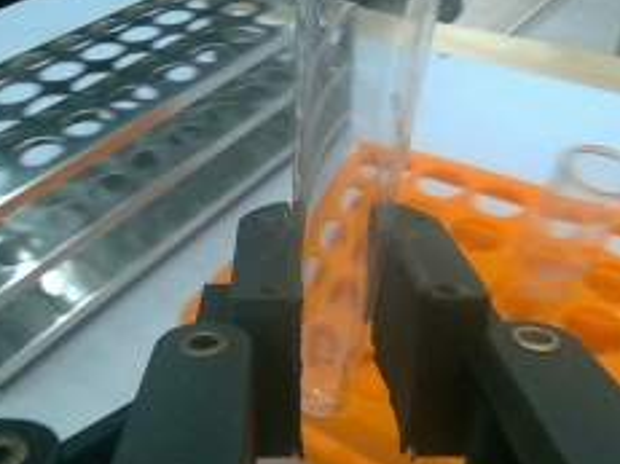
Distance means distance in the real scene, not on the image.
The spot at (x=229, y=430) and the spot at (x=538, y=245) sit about 15.5 centimeters from each other.
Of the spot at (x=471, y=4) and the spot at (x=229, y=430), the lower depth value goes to the spot at (x=229, y=430).
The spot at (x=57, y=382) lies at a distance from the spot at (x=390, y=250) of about 17.7 centimeters.
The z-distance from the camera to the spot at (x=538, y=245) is 18.9 centimeters.
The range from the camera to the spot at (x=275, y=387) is 7.9 centimeters.
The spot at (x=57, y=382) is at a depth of 21.9 centimeters.
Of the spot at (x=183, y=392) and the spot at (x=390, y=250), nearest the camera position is the spot at (x=183, y=392).
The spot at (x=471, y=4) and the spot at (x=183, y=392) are 250.5 centimeters apart.
